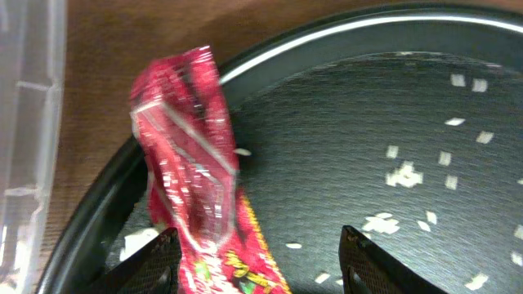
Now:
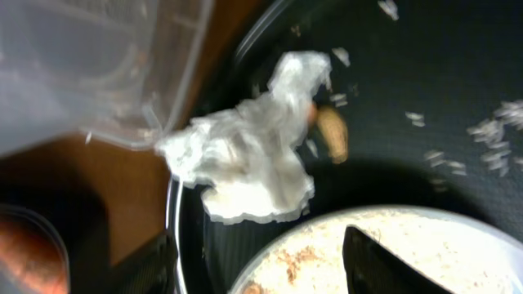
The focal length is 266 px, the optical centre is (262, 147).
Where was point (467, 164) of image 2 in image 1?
hidden
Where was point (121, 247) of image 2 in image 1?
out of view
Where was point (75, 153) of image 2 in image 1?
out of view
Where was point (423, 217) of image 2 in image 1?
out of view
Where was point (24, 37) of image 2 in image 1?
out of view
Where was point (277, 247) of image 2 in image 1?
out of view
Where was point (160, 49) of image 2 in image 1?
out of view
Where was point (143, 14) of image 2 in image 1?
out of view
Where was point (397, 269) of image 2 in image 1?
on the gripper
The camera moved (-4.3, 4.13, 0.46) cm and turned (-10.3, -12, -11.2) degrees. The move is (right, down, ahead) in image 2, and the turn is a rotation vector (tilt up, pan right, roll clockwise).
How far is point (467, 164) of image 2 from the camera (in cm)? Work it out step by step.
In image 1: hidden, so can't triangulate
Estimated depth ≈ 13.4 cm
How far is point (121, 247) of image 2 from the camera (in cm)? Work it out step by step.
In image 1: out of view, so can't triangulate
Estimated depth ≈ 17.6 cm
